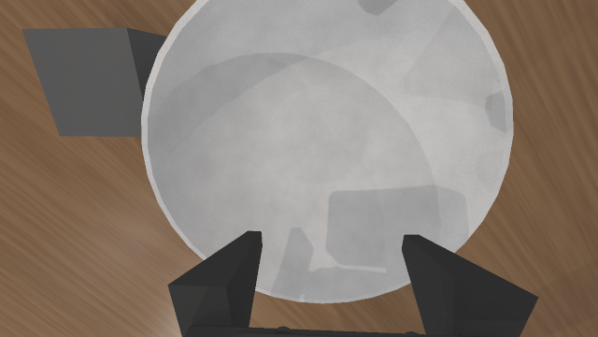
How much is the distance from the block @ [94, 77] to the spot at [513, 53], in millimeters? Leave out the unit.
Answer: 244
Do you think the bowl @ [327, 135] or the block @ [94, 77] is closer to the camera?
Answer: block
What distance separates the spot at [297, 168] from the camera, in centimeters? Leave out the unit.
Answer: 19.3
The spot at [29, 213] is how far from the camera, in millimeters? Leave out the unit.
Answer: 228
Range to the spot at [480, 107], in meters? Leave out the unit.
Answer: 0.122
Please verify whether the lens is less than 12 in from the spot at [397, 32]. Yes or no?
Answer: Yes.
